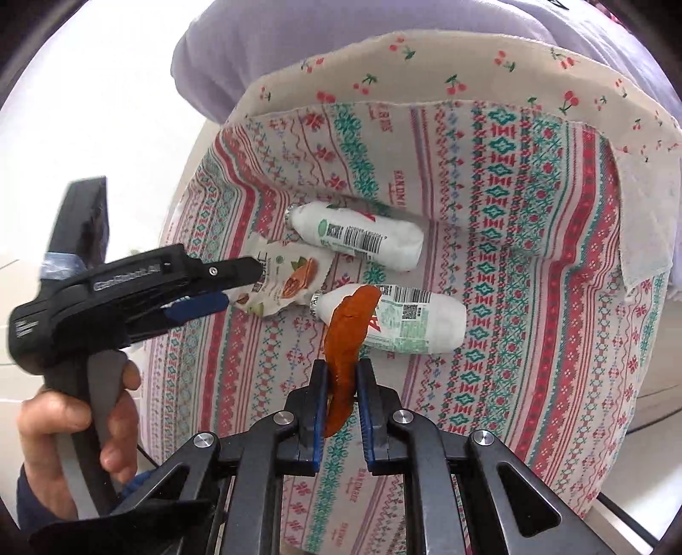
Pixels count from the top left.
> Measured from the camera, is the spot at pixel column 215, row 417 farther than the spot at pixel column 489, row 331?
Yep.
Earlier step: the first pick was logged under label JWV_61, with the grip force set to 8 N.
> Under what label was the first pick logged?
Label JWV_61
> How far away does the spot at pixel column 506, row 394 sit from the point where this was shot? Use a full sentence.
In camera coordinates, the spot at pixel column 506, row 394 has a depth of 5.8 inches.
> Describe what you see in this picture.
A dark gripper holds a long orange-brown object above a patterned cloth with two white bottles and a small packet on it, while a hand grips a black handle at the left.
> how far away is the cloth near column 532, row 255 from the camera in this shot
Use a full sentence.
Relative to the camera, the cloth near column 532, row 255 sits at a depth of 6.2 inches.
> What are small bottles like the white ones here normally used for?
They are normally used to hold liquid.
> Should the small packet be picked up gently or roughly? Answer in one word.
Gently
